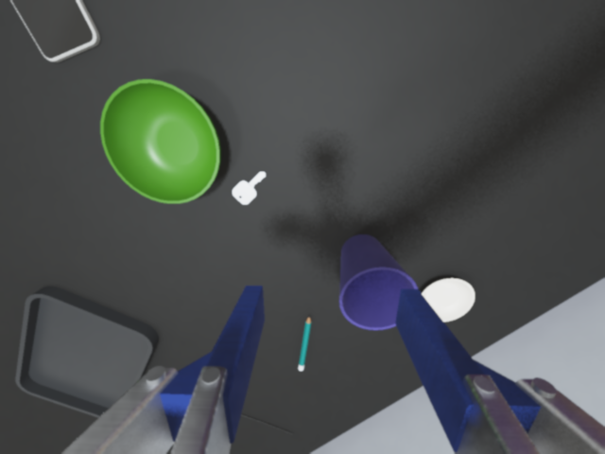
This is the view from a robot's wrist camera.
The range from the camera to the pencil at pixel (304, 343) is 423 millimetres.
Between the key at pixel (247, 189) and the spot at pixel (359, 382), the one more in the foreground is the key at pixel (247, 189).
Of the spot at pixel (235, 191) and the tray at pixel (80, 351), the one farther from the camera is the tray at pixel (80, 351).
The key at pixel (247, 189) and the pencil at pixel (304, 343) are 275 millimetres apart.
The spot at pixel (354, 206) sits 333 millimetres from the camera.
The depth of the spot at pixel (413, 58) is 265 millimetres.
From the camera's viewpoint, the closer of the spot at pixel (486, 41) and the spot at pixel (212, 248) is the spot at pixel (486, 41).
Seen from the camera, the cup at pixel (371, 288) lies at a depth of 331 millimetres.
